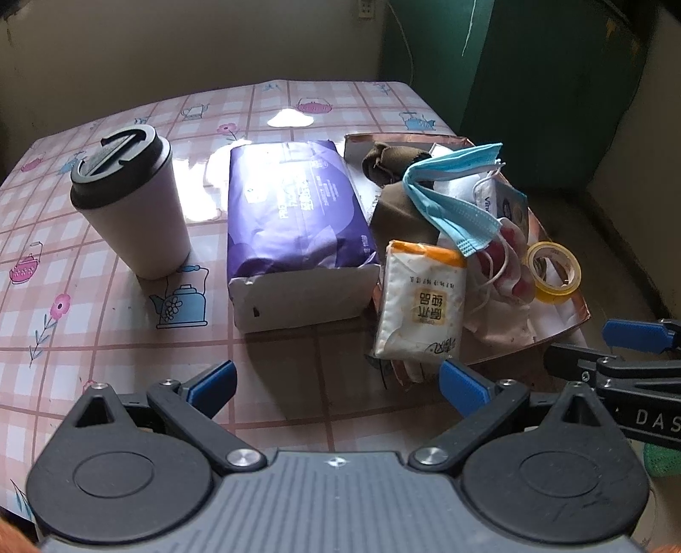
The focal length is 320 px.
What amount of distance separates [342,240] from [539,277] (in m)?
0.18

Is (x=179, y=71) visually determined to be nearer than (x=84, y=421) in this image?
No

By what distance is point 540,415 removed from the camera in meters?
0.08

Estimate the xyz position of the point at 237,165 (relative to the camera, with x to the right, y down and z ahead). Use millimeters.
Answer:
(-84, -102, 235)

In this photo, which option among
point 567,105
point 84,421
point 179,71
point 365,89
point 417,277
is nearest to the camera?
point 84,421

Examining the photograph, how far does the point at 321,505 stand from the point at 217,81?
125.9 centimetres

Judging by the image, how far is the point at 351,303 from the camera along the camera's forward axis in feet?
0.74

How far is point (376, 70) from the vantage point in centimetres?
103.9

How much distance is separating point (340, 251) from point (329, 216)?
29mm

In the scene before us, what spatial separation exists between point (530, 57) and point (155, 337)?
93.5cm

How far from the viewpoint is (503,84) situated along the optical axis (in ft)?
1.96

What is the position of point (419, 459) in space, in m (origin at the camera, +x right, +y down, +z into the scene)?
(0.017, 0.035, 0.058)

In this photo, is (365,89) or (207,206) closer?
(207,206)

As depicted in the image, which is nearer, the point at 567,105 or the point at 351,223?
the point at 351,223

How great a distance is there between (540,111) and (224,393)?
3.312 ft

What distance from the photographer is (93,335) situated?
0.22 metres

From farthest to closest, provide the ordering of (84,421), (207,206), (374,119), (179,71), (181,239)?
(179,71) > (374,119) > (207,206) > (181,239) > (84,421)

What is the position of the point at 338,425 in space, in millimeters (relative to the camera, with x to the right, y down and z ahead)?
(-1, 92, 204)

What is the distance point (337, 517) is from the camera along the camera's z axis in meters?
0.04

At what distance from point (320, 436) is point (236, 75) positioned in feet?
3.92

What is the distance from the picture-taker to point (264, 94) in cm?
48.0

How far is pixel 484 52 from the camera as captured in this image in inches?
20.42

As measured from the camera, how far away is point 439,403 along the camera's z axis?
8.40 inches
